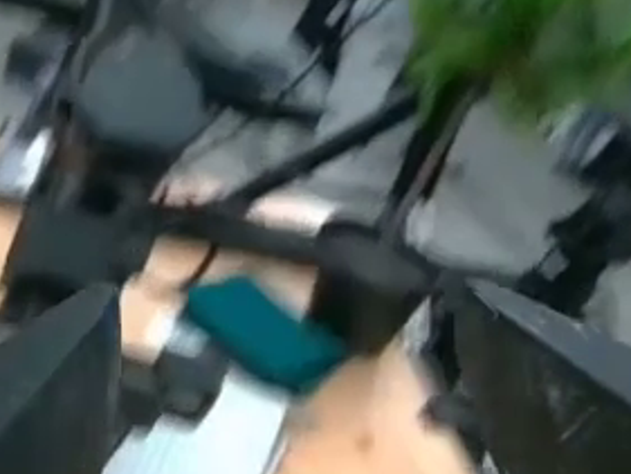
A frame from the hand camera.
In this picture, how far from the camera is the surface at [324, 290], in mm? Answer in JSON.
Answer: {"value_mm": 675}
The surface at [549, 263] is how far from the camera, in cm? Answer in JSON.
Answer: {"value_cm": 92.9}
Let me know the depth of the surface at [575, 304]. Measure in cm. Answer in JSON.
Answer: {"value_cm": 91.9}
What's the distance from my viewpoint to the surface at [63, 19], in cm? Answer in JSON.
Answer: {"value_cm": 106.1}
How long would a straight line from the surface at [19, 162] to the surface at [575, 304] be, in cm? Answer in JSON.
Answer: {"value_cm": 66.8}
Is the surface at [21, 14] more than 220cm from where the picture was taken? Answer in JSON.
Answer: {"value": false}
